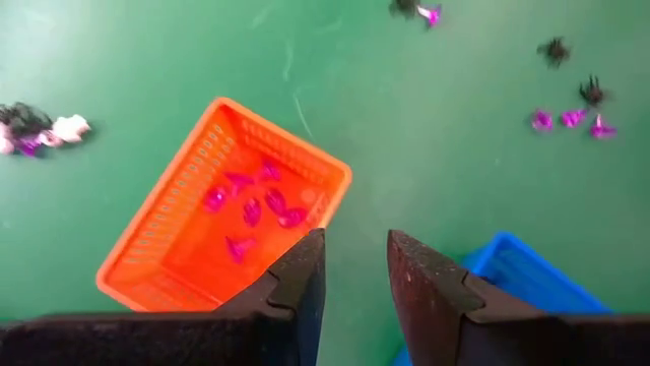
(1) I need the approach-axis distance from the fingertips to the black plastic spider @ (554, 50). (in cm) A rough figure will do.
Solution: 25 cm
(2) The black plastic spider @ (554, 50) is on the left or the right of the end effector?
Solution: right
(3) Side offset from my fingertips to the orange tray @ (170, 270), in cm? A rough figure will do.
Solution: 14 cm to the left
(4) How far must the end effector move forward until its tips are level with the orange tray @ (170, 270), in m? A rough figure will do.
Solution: 0.13 m
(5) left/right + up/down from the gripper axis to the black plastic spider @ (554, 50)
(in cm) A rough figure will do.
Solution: 21 cm to the right; 7 cm up
